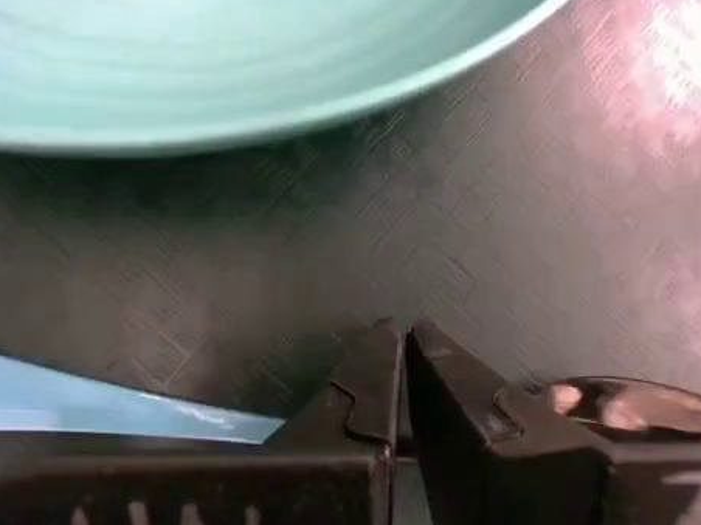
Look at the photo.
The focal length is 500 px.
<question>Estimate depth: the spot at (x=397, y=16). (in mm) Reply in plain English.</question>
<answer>The photo places the spot at (x=397, y=16) at a depth of 128 millimeters.</answer>
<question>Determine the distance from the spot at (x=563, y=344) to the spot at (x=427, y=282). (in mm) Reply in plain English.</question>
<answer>The 3D distance between the spot at (x=563, y=344) and the spot at (x=427, y=282) comes to 38 millimeters.</answer>
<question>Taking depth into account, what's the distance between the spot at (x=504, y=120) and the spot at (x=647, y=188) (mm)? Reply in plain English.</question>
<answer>The Euclidean distance from the spot at (x=504, y=120) to the spot at (x=647, y=188) measures 45 millimeters.</answer>
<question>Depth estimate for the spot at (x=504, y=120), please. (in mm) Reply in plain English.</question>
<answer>The spot at (x=504, y=120) lies at roughly 137 millimeters from the camera.</answer>
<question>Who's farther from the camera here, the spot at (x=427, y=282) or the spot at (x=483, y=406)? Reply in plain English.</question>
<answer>Between the spot at (x=427, y=282) and the spot at (x=483, y=406), the greater distance from the camera belongs to the spot at (x=427, y=282).</answer>
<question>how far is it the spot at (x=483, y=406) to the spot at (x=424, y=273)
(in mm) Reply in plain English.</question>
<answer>A string stretched from the spot at (x=483, y=406) to the spot at (x=424, y=273) would measure 58 millimeters.</answer>
